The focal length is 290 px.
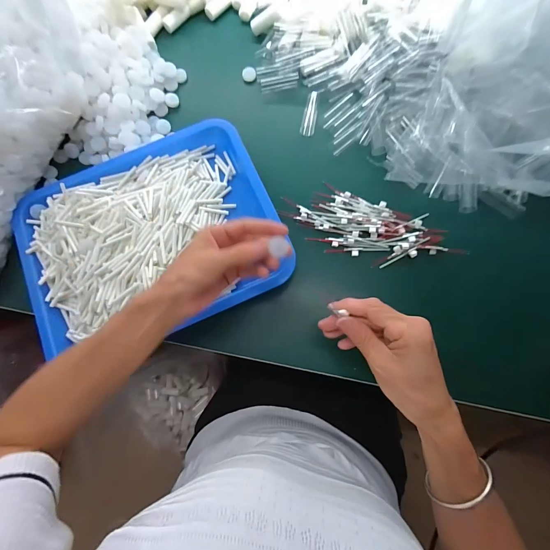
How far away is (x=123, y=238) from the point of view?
15.24 inches

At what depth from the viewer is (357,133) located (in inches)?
16.36

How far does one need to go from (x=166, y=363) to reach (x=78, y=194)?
2.065ft

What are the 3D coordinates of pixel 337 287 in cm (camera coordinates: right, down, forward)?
(8.6, 1.7, 40.6)

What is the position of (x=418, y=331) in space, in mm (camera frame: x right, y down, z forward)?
(119, 47, 243)

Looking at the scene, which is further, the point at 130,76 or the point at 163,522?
the point at 130,76

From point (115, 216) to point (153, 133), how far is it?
0.152 m

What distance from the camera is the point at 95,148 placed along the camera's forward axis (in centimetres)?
43.7

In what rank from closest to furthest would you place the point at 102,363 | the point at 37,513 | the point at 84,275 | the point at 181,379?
the point at 37,513 → the point at 102,363 → the point at 84,275 → the point at 181,379

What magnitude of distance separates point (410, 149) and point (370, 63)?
150 mm

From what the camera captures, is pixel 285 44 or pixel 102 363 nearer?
pixel 102 363

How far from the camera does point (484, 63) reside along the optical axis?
0.371 meters

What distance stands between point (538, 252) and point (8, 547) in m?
0.591

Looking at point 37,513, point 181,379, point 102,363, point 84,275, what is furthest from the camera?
point 181,379

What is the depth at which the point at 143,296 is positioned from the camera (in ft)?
0.909

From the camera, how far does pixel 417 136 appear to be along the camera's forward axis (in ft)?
1.210

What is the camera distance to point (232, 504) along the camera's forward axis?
0.243 metres

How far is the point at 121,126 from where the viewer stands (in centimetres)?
41.9

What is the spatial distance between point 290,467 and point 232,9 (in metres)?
0.676

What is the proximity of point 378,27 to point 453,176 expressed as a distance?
0.767 feet

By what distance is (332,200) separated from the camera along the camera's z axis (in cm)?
40.7

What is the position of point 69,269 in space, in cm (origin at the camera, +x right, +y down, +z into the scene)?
(-26.4, -0.7, 37.6)
